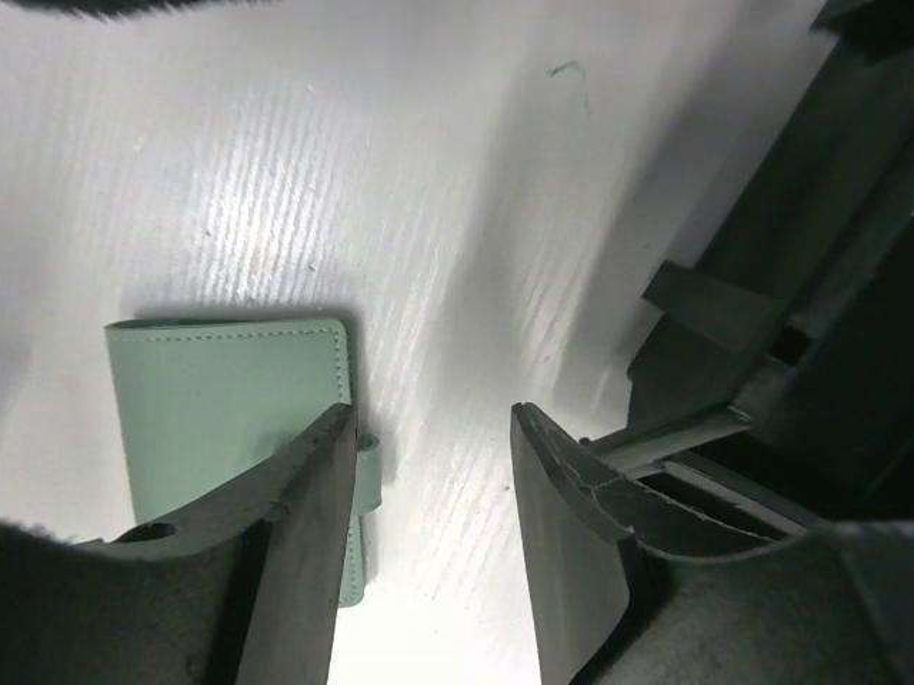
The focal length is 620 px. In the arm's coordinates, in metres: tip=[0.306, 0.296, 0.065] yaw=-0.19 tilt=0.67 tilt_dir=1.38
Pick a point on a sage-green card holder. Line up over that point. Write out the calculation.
Sage-green card holder: at (224, 386)
Going straight down, the gripper lands at: (434, 358)
Error right in the image ≈ -0.064 m
Error up in the image ≈ -0.005 m
Image right, in the arm's axes = (cos(yaw), sin(yaw)) = (cos(-0.19), sin(-0.19)) = (0.982, -0.189)
Image up, in the arm's axes = (-sin(yaw), cos(yaw)) = (0.189, 0.982)
Move = error right × image right + error up × image up = -0.064 × (0.982, -0.189) + (-0.005) × (0.189, 0.982) = (-0.064, 0.007) m
Goal = tip + move = (0.306, 0.296) + (-0.064, 0.007) = (0.242, 0.303) m
Distance to move = √((-0.064)² + 0.007²) = 0.064 m
Lined up before moving (within 0.02 m)? 0.064 ≥ 0.02, so no
